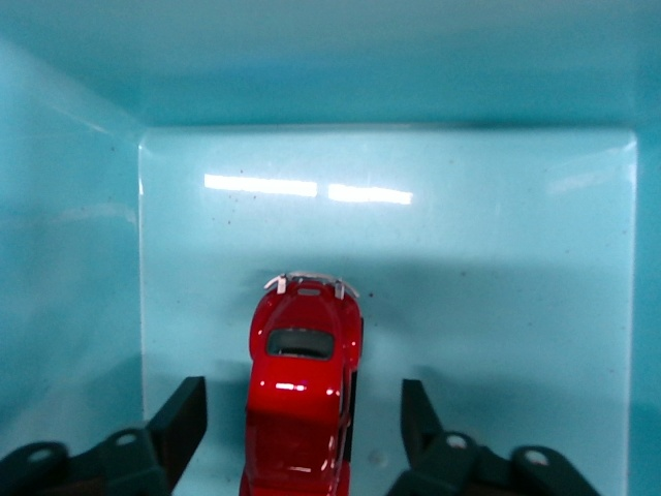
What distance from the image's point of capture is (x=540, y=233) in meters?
0.169

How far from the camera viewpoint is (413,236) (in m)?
0.171

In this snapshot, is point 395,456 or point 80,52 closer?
point 80,52

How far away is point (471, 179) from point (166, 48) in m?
0.123

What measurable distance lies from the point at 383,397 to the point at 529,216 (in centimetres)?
10.0

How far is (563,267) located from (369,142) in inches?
3.87

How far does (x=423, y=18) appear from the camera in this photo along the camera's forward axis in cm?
9.6

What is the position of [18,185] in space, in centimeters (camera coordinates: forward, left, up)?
(12.1, 9.6, 2.0)

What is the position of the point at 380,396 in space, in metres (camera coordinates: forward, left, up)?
(0.174, -0.021, -0.064)

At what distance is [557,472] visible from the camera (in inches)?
3.75

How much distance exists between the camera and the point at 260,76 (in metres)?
0.129

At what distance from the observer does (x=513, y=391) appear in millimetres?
172

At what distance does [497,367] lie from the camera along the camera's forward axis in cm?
17.1

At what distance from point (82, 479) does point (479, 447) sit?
10.5 centimetres

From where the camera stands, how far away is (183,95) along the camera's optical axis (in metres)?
0.144

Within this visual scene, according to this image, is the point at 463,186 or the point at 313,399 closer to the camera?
the point at 313,399

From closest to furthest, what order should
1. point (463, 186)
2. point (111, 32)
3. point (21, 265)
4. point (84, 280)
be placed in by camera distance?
1. point (111, 32)
2. point (21, 265)
3. point (84, 280)
4. point (463, 186)

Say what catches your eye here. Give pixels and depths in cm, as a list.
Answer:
- red beetle toy (298, 386): 13.6 cm
